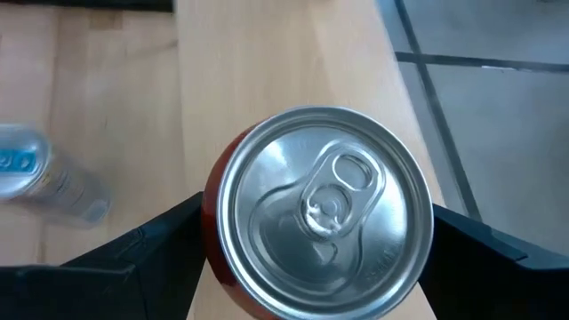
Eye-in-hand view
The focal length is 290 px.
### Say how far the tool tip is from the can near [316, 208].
Approximately 1.1 in

